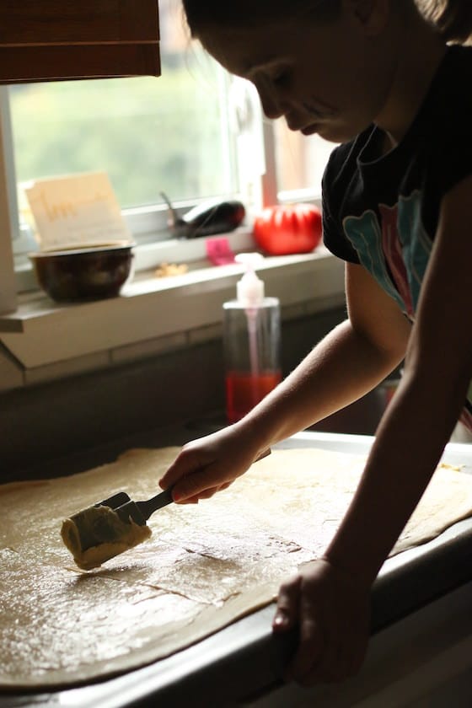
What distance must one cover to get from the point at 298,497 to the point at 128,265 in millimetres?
528

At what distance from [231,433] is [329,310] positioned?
0.89 meters

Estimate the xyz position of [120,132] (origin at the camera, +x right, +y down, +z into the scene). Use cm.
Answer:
(-21, -41, 189)

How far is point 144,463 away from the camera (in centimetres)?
141

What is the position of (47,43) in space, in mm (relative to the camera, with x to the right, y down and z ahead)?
(-202, -333, 1097)

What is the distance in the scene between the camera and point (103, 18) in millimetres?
1129

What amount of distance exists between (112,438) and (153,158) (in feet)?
2.02

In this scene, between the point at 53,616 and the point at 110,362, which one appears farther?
the point at 110,362

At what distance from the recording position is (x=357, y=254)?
1.07 meters

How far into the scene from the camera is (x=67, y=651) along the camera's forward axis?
34.0 inches

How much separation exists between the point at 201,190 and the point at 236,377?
533 mm

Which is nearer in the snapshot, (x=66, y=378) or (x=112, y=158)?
(x=66, y=378)

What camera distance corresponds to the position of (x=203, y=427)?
1632 millimetres

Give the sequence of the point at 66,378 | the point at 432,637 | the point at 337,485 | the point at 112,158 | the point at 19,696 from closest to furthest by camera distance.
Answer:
the point at 19,696 → the point at 432,637 → the point at 337,485 → the point at 66,378 → the point at 112,158

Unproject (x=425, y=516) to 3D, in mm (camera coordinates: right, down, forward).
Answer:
(207, 178, 1120)

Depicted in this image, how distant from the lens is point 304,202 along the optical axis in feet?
7.16

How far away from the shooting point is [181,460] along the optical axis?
1.11 metres

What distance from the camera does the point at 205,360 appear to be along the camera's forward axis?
5.80 ft

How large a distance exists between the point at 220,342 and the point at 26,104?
52cm

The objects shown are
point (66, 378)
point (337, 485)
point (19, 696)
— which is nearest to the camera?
point (19, 696)

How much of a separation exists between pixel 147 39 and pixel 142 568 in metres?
0.59

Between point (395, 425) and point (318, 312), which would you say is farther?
point (318, 312)

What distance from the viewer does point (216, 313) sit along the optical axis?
68.6 inches
